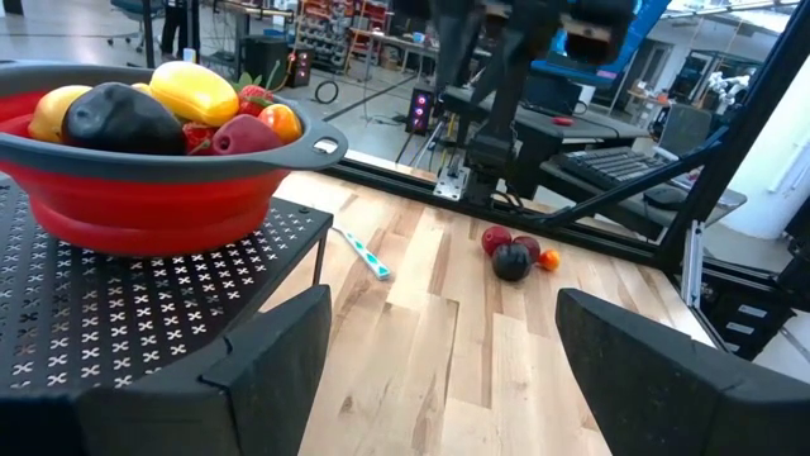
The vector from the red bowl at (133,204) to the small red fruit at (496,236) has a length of 0.408 m.
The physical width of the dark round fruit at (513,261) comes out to 0.045 m.
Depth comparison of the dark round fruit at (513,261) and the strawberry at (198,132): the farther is the dark round fruit.
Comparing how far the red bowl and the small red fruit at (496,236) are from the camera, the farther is the small red fruit.
